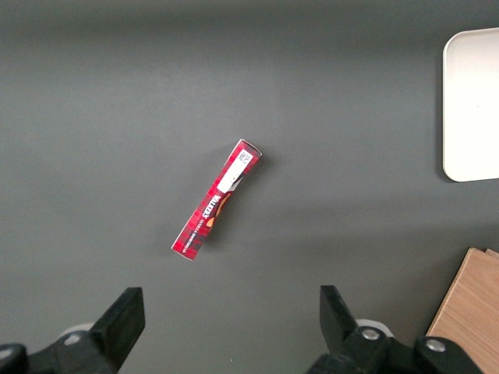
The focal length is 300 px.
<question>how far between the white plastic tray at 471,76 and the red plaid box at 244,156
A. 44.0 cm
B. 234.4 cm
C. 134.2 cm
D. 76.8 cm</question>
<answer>A.</answer>
